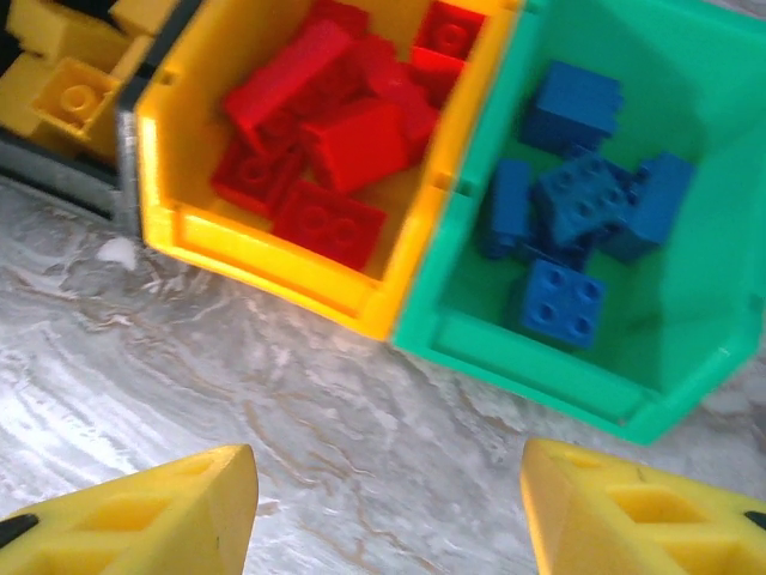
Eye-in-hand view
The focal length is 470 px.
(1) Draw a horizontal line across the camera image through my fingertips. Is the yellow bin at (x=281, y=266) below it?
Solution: no
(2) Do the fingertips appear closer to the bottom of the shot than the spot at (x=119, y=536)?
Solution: no
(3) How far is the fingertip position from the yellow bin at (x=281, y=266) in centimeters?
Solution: ~12.7 centimeters
